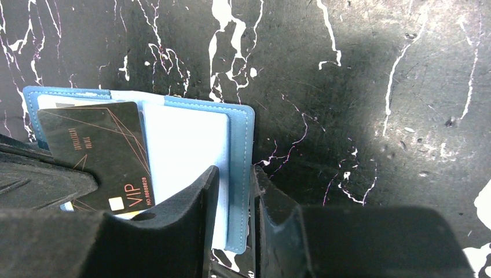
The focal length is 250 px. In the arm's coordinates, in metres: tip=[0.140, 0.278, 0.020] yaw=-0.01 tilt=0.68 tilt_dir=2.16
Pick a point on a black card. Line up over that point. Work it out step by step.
Black card: pixel (94, 135)
Going straight down, the gripper lands at: (235, 168)
Gap right in the image ~ -0.087 m
Gap up in the image ~ 0.017 m
Image right, in the arm's axes = (cos(yaw), sin(yaw)) = (cos(-0.01), sin(-0.01)) = (1.000, -0.010)
Image up, in the arm's axes = (-sin(yaw), cos(yaw)) = (0.010, 1.000)
Move = gap right * image right + gap up * image up = -0.087 * (1.000, -0.010) + 0.017 * (0.010, 1.000) = (-0.087, 0.018) m
Target = tip + move = (0.140, 0.278) + (-0.087, 0.018) = (0.053, 0.296) m
Distance to move = sqrt((-0.087)**2 + 0.018**2) = 0.089 m
Already lined up (within 0.02 m)? 0.089 >= 0.02, so no
